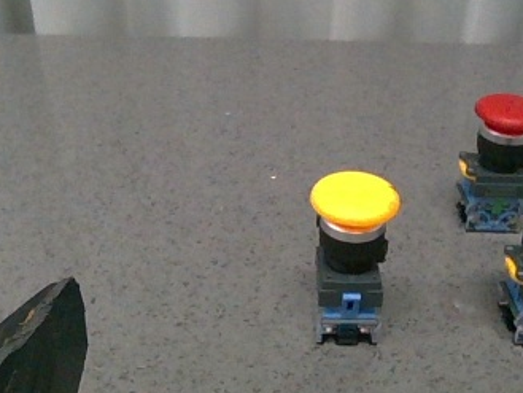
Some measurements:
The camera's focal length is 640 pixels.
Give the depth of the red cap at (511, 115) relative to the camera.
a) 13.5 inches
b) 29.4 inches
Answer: a
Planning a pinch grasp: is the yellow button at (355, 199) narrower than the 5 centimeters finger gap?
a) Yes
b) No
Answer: a
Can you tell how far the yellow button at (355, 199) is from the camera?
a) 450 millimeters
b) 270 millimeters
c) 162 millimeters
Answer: b
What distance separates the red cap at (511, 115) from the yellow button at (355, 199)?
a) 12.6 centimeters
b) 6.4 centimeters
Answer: a
